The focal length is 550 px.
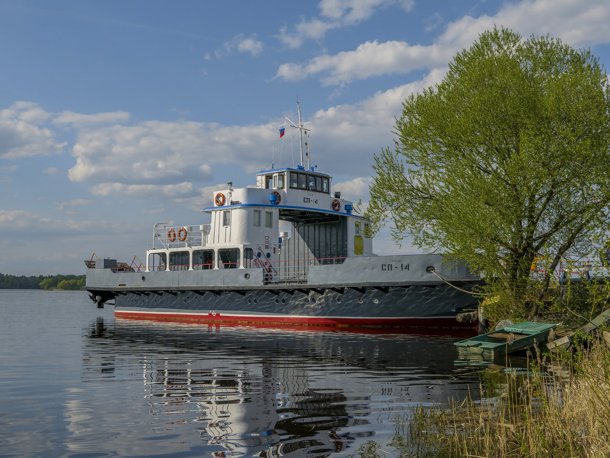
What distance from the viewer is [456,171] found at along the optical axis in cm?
1644

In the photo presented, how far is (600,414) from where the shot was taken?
5315 millimetres

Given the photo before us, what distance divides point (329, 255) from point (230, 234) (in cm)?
482

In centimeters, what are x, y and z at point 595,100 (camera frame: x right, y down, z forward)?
(825, -365, 1581)

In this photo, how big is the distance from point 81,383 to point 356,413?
17.5 ft

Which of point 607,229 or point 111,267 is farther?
point 111,267

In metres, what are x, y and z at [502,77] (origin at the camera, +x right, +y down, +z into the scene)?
(6.01, -4.61, 16.86)

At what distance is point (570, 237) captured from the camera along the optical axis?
51.6 feet

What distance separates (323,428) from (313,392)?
230 centimetres

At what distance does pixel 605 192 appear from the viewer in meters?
14.7

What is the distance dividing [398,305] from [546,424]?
13.8 m

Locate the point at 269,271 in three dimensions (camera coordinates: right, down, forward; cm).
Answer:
(-157, 186, 2401)

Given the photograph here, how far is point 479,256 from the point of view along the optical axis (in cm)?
1593

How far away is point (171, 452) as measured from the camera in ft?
18.2

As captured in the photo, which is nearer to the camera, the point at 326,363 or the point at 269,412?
the point at 269,412

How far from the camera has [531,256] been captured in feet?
52.3

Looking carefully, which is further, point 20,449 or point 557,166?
point 557,166

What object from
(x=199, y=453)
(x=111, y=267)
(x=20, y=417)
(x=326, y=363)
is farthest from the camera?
(x=111, y=267)

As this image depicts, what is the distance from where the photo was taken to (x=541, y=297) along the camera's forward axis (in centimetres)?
1565

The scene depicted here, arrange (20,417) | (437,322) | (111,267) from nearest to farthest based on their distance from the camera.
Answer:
(20,417)
(437,322)
(111,267)

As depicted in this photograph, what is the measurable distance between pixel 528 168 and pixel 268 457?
12.2 meters

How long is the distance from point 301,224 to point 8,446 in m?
21.8

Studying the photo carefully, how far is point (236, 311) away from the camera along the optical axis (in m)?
23.8
